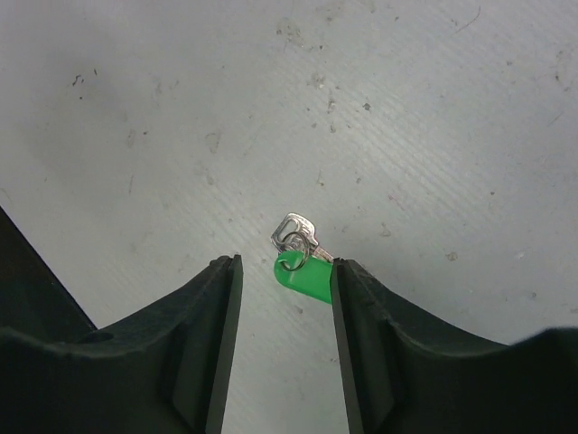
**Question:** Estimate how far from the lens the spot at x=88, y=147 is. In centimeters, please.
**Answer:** 26.8

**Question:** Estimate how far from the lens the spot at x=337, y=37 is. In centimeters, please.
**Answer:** 22.6

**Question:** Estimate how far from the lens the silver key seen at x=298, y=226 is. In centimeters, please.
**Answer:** 23.0

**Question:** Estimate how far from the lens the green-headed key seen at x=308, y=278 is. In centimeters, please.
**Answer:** 22.4

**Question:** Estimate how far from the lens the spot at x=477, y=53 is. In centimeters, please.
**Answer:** 20.7

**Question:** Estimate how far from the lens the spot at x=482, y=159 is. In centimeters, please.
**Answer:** 20.5

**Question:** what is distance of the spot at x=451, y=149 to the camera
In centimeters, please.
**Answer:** 20.9

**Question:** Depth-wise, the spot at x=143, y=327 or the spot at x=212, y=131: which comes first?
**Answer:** spot at x=143, y=327

